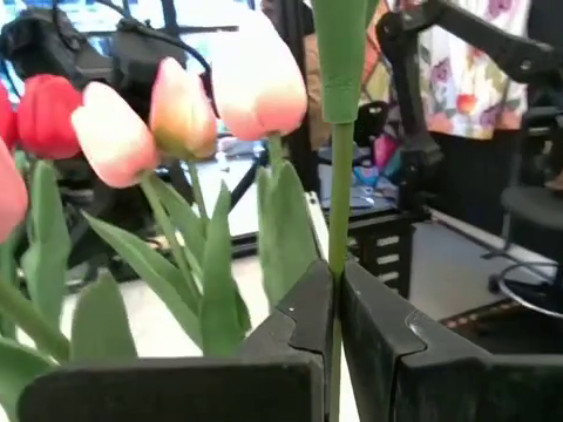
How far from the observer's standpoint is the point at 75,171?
1.109 feet

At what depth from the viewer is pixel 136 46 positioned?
0.339 m

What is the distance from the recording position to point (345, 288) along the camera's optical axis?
89mm

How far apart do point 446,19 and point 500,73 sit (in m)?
1.669

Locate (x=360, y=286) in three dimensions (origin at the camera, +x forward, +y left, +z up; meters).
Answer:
(0.086, -0.018, -0.017)

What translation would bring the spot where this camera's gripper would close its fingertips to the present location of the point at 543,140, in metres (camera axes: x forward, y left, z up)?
(0.403, -0.353, 0.120)

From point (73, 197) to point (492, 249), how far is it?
241.8cm

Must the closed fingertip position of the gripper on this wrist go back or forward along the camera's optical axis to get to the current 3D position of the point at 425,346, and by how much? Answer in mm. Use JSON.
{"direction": "back", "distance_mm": 50}

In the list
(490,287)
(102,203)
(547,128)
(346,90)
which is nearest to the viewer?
(346,90)

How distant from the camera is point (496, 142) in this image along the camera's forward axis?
84.80 inches

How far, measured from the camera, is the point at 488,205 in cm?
233.0

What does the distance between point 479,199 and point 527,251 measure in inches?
17.09

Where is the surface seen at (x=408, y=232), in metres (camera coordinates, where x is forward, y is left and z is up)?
(0.779, -0.266, -0.045)

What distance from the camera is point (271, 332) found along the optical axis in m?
0.065

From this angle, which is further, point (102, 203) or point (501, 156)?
point (501, 156)

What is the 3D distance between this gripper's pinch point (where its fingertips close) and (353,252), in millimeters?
673

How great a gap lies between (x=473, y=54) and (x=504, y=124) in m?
0.450

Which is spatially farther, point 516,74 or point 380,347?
point 516,74

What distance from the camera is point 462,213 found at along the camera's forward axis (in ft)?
8.367

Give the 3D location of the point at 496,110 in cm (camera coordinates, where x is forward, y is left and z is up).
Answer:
(206.8, -121.2, 56.5)

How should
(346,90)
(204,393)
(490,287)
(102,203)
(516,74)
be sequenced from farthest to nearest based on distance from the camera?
1. (490,287)
2. (516,74)
3. (102,203)
4. (346,90)
5. (204,393)

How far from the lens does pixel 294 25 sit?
0.601 metres

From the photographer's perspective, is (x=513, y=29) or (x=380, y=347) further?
(x=513, y=29)

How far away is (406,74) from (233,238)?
450 mm

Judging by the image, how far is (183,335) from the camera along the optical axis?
0.511 metres

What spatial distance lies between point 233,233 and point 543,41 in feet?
6.247

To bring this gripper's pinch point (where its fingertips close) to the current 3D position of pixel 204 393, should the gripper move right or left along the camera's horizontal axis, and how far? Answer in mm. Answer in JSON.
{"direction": "left", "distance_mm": 23}
